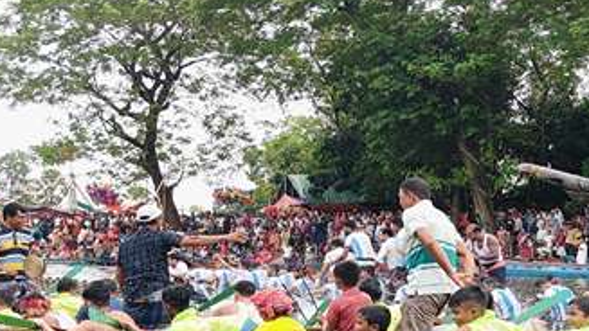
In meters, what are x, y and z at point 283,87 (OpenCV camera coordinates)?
(-0.28, -2.27, 28.13)

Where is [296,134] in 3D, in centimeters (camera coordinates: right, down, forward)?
(10, -117, 3623)

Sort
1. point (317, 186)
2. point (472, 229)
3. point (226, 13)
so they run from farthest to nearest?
point (317, 186)
point (226, 13)
point (472, 229)

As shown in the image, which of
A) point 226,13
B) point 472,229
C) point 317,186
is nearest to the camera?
point 472,229

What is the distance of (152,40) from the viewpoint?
90.7ft

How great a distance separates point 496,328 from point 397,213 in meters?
20.6

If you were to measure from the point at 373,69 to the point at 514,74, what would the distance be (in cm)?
349

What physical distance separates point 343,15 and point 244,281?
51.0ft

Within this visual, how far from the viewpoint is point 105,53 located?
27.3m

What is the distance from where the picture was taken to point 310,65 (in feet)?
89.1

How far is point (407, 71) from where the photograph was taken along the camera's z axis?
70.2ft

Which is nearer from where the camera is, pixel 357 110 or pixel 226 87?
pixel 357 110

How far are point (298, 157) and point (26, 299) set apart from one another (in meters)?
25.7

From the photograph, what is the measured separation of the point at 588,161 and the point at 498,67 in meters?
3.11

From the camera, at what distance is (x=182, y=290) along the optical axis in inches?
288

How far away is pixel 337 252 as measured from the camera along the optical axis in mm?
14197

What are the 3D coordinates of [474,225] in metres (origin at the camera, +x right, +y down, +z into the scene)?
(4.46, 1.49, 23.18)

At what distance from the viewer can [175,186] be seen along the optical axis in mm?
29768

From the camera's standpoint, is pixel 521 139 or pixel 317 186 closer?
pixel 521 139

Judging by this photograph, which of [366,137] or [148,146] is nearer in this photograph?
[366,137]

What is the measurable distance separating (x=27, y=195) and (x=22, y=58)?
2281 cm

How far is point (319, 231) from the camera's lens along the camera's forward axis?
25.3 meters

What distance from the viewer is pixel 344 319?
6821 mm
